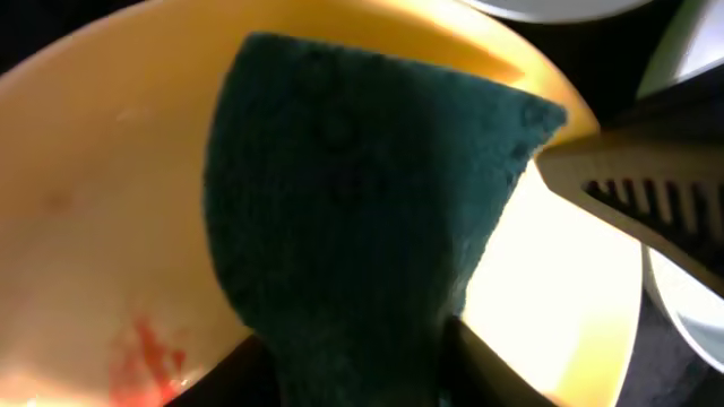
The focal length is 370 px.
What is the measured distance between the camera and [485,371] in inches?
2.57

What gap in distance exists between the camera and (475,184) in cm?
7.2

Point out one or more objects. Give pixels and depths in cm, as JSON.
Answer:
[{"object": "dark green sponge", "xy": [352, 192], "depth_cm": 6.8}]

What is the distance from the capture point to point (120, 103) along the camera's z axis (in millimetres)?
80

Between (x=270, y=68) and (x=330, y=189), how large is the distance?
0.03 meters

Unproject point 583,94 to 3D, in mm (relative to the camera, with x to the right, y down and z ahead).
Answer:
(70, -35, 117)

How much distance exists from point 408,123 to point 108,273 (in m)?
0.08

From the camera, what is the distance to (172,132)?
3.43 inches

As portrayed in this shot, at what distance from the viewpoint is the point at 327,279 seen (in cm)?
7.0

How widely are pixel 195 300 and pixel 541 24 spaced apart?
0.12 m

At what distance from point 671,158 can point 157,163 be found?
110 mm

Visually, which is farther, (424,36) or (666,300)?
(666,300)

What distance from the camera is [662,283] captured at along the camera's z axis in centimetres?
13.5

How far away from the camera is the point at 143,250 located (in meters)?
0.09

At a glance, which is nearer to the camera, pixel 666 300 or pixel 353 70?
pixel 353 70

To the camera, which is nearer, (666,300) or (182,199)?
(182,199)

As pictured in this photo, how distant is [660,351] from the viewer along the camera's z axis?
16.5 cm

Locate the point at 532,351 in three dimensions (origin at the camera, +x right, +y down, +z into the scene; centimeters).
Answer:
(6.1, 5.4, 13.4)
